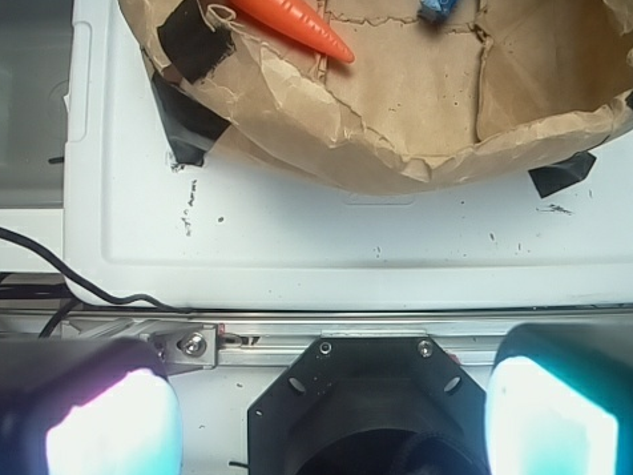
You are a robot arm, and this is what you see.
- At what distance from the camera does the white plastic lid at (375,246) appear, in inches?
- 11.0 inches, roughly.
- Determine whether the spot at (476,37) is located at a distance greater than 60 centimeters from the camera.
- no
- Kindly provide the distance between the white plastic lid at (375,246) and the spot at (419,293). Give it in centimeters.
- Around 4.0 centimeters.
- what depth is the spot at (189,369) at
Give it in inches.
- That's 10.8 inches.
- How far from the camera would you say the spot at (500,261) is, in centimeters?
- 27.8 centimeters or so.
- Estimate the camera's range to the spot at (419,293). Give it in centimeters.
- Approximately 27.8 centimeters.
